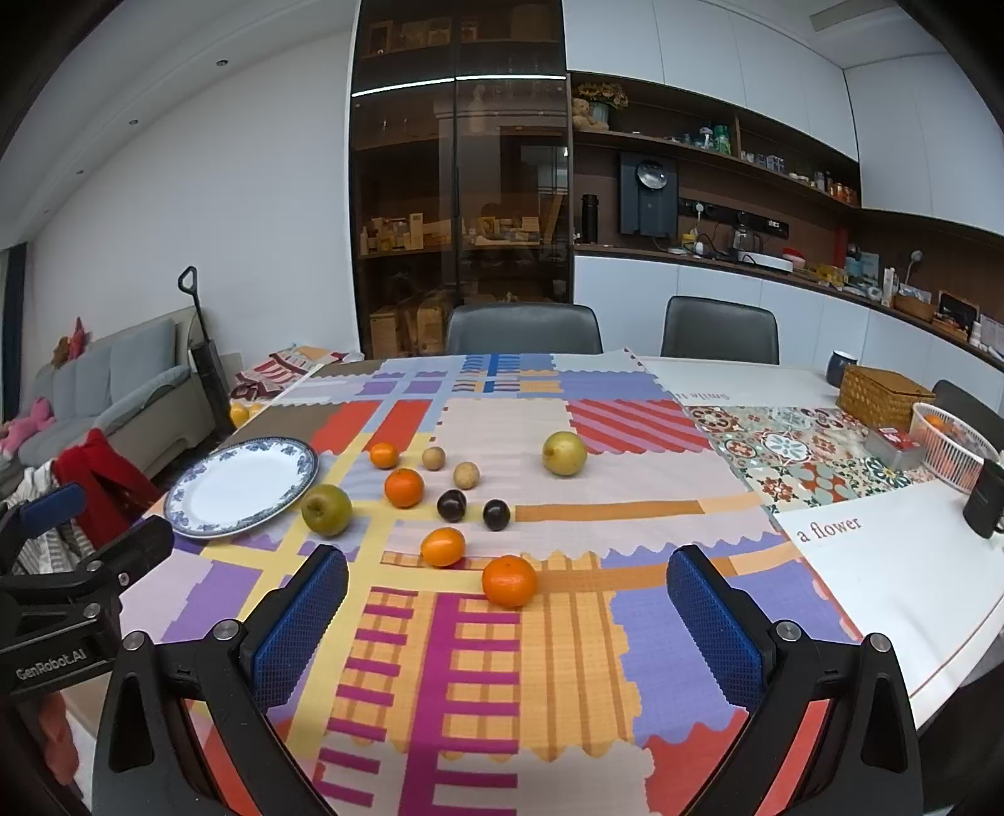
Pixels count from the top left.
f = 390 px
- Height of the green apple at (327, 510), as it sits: 0.045 m
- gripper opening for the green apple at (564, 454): 0.047 m
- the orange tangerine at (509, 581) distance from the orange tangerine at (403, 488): 0.154 m
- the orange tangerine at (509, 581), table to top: 0.032 m
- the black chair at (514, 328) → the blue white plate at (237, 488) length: 0.686 m
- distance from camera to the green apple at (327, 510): 0.312 m
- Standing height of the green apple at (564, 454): 0.046 m
